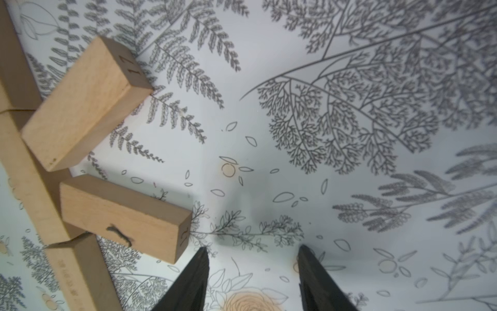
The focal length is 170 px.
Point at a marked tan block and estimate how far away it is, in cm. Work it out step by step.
Location: (101, 205)
Edges: (60, 193), (188, 239)
Apparent size = √((188 − 60)² + (239 − 193)²) = 136 px
Physical size ≈ 7.7 cm
Distance from the camera = focal length × physical size / apparent size = 170 × 7.7 / 136 = 9.6 cm
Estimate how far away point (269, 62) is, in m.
0.079
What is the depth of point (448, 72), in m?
0.068
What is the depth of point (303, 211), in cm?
9.1
